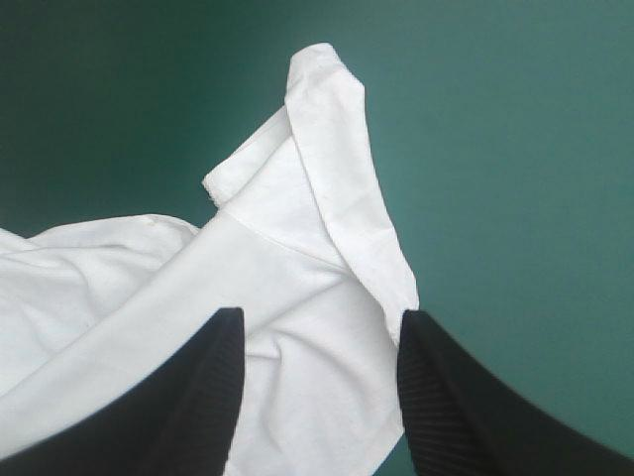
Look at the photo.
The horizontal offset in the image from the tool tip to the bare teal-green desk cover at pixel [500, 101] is 12.4 centimeters to the right.
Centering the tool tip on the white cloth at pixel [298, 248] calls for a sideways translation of 1.4 centimeters to the left.
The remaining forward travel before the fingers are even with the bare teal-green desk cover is 23.9 centimeters.
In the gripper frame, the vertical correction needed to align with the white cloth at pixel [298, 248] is 6.6 centimeters down.
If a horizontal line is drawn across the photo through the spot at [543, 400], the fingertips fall above it.
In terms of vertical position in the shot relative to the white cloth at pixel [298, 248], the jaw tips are further down.
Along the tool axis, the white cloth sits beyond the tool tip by 20.0 centimeters.
